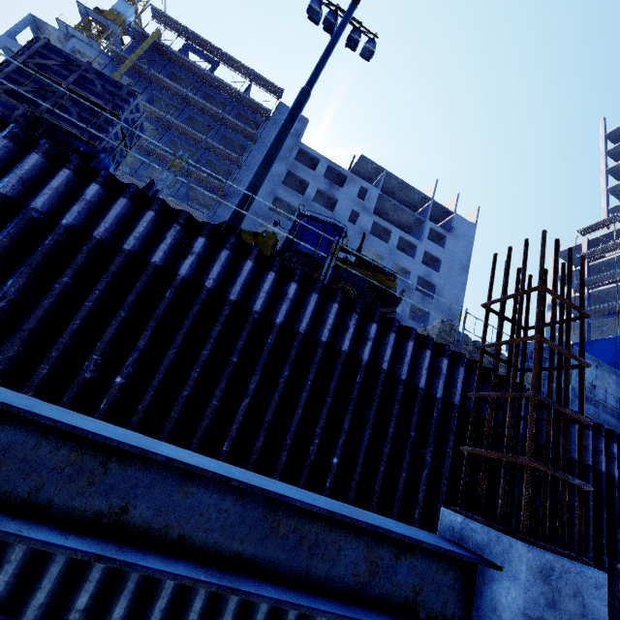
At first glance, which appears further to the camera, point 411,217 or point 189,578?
point 411,217

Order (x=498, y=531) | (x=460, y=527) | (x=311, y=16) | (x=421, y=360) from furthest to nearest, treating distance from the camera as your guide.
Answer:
(x=311, y=16) → (x=421, y=360) → (x=460, y=527) → (x=498, y=531)

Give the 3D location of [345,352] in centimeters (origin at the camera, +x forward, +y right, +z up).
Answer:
(643, 73, -87)

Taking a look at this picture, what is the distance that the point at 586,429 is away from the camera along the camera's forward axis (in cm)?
841

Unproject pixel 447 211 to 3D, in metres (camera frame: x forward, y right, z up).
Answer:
(44.72, 19.77, 14.18)

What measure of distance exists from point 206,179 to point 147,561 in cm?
3453

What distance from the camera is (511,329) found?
2686 millimetres

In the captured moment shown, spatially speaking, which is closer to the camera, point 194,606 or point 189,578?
point 189,578

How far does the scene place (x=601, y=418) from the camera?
9.62 meters

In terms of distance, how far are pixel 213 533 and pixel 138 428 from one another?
14.1ft

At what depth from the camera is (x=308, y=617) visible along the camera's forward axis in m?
5.09

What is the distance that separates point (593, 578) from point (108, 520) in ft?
8.05

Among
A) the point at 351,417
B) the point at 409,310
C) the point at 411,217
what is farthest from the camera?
the point at 411,217

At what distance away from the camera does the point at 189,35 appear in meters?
35.1

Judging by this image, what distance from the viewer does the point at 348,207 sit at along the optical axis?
38.0 metres

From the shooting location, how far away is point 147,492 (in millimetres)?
1317

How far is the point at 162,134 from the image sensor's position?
32.0 metres

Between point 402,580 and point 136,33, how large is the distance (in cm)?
4766

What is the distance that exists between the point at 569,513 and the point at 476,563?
347 inches

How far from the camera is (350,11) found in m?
10.6

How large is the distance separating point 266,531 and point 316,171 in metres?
40.4

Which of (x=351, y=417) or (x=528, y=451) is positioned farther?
(x=351, y=417)

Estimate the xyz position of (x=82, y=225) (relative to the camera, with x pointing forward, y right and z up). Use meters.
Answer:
(5.42, -3.97, 1.48)
